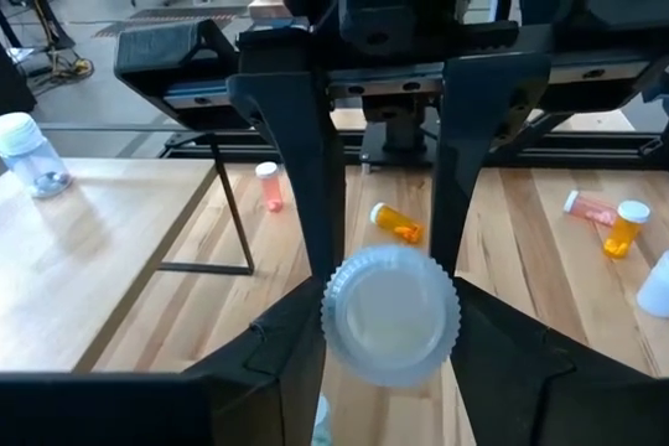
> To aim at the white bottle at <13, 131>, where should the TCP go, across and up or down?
28 cm to the left; 2 cm up
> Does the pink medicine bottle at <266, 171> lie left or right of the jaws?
Left
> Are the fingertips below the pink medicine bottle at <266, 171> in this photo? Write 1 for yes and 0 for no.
1
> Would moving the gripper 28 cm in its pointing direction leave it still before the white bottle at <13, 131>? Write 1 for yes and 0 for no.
0
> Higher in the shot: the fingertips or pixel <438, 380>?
The fingertips
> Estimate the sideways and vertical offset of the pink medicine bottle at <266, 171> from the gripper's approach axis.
12 cm to the left; 5 cm down
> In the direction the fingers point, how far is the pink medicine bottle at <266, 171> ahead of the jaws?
About 40 cm
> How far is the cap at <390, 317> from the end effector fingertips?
About 2 cm
